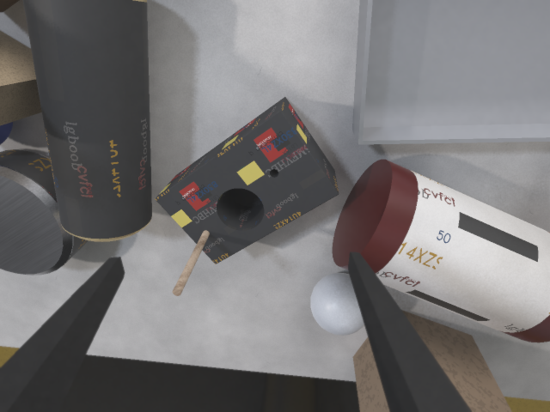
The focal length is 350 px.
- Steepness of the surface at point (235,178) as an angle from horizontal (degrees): 0
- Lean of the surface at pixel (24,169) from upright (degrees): 1
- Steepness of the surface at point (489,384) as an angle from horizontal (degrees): 90
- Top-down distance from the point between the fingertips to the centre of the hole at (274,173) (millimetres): 8
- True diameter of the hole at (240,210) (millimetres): 28
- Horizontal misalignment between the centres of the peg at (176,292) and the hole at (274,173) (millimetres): 58
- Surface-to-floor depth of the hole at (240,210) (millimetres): 31
